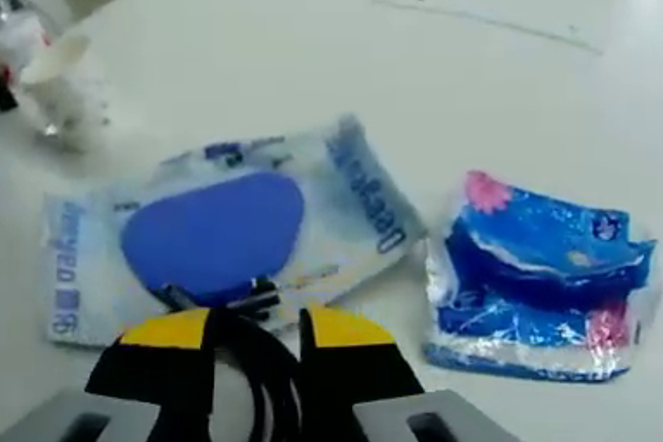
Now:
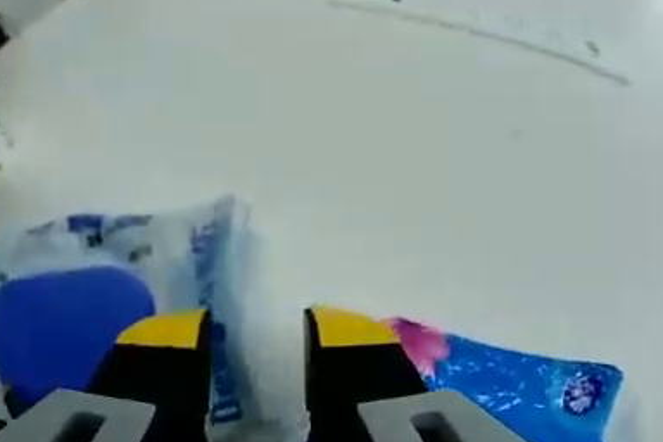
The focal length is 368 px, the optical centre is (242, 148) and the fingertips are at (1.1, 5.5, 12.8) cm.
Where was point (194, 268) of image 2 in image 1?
[333, 162]
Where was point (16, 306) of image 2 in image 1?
[155, 224]
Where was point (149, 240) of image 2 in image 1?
[288, 151]
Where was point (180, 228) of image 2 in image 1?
[314, 139]
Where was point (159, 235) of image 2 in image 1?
[296, 146]
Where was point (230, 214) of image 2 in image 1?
[357, 123]
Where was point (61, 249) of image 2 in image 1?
[197, 173]
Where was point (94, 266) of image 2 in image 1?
[238, 177]
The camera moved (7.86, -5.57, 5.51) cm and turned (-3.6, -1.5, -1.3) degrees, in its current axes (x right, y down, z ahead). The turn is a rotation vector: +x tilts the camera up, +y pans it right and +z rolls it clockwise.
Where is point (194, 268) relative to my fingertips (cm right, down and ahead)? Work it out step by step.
Match in image 1: (333, 162)
Lens distortion: small
With the camera's turn undone = (333, 162) rotated by (3.6, 1.5, 1.3) degrees = (343, 141)
Disparity in x = 343 - 194 = 149 px
Pixels from centre = 343 - 242 = 101 px
Depth = (focal length × move right - pixels from centre × move ahead) / disparity = (368 × 7.86 - 101 × 5.51) / 149 = (2892.48 - 556.51) / 149 = 2335.97 / 149 = 15.7 cm
Right of the camera ≈ -2.2 cm
Down from the camera ≈ 5.3 cm
Offset = (right, down, depth) - fingertips = (-2.2, 5.3, 15.7) - (1.1, 5.5, 12.8) = (-3.3, -0.2, 2.9) cm
Is that point where the fingertips would close? no
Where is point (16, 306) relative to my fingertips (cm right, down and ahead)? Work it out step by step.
Match in image 1: (155, 224)
Lens distortion: too large to triangulate
Estimated depth ≈ 15.6 cm
Right of the camera ≈ -12.2 cm
Down from the camera ≈ 8.5 cm
Offset = (right, down, depth) - fingertips = (-12.2, 8.5, 15.6) - (1.1, 5.5, 12.8) = (-13.3, 3.0, 2.8) cm
Is that point where the fingertips would close? no
